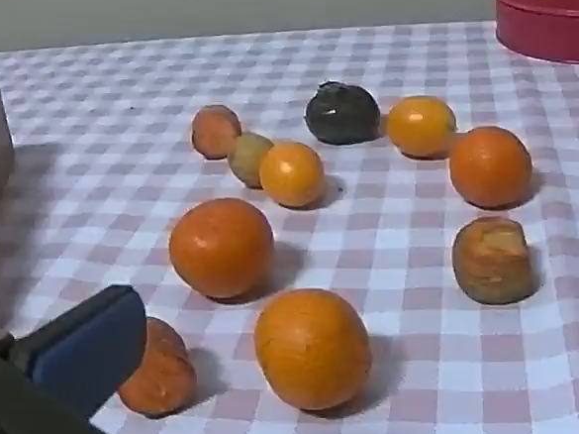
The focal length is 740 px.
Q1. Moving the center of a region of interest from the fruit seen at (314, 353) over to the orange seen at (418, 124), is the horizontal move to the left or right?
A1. Right.

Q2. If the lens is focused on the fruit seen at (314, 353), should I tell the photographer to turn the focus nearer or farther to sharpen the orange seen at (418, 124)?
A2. Farther.

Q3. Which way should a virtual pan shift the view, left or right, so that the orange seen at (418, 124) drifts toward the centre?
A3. Right.

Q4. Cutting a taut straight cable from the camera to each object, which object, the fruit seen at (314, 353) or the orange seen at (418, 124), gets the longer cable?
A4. The orange.

